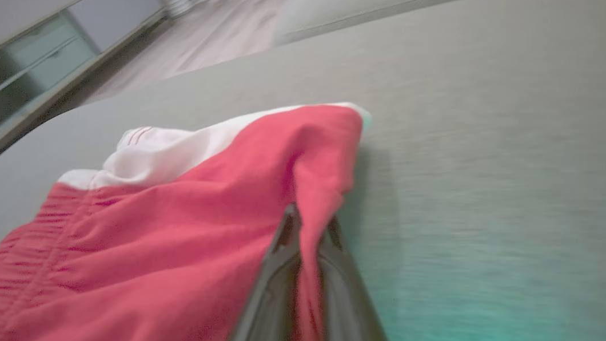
How far does the low cabinet at (24, 56) lie from the point of view of this shot?
A) 63.1 inches B) 42.2 inches C) 94.3 inches
A) 63.1 inches
What's the range from the camera to the spot at pixel (135, 142)?
A) 6.9 inches B) 13.3 inches C) 25.7 inches D) 3.6 inches
A) 6.9 inches
Distance of the spot at pixel (517, 124) from the lens?
A) 7.8 inches B) 3.0 inches C) 4.8 inches
C) 4.8 inches
Is the spot at pixel (506, 2) more remote from the camera than the spot at pixel (34, 68)?
A) Yes B) No
B) No
Give the depth of the spot at pixel (25, 299) relative to the camera.
A) 2.7 inches B) 4.8 inches C) 1.5 inches
B) 4.8 inches
Guess how far the spot at pixel (372, 184) is from the lens.
A) 8.0 inches B) 13.1 inches C) 4.9 inches
C) 4.9 inches
